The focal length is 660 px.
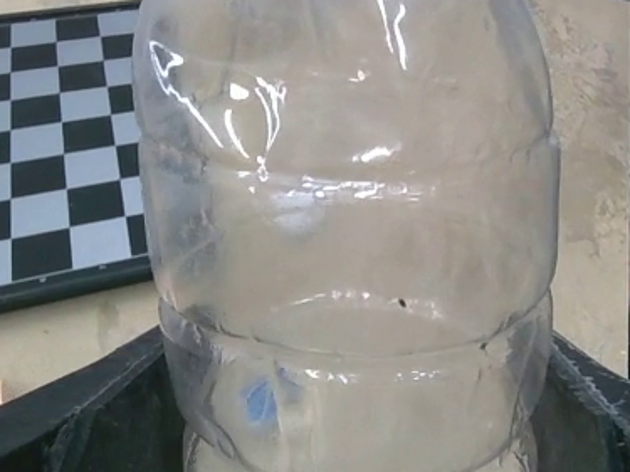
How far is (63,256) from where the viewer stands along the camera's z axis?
17.17 inches

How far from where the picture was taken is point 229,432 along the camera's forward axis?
0.100 meters

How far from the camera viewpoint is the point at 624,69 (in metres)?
0.605

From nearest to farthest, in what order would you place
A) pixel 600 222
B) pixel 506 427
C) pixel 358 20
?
1. pixel 358 20
2. pixel 506 427
3. pixel 600 222

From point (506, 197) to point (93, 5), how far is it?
605 millimetres

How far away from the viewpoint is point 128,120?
1.696 feet

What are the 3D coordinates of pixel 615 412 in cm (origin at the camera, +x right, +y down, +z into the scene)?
(4.1, 2.4, 8.6)

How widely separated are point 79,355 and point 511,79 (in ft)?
1.241

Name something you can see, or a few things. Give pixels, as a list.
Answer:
- small clear bottle (353, 150)

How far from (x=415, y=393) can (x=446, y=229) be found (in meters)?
0.024

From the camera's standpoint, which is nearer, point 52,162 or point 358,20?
point 358,20

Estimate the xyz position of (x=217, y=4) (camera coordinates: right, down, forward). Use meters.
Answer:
(-0.012, -0.029, 0.083)

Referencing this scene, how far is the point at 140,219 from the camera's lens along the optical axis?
17.93 inches

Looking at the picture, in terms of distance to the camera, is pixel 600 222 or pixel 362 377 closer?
pixel 362 377

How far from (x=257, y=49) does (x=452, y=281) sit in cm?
3.9

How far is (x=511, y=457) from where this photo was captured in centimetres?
10.5

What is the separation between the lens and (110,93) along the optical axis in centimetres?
53.7

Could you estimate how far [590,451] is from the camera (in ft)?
0.295
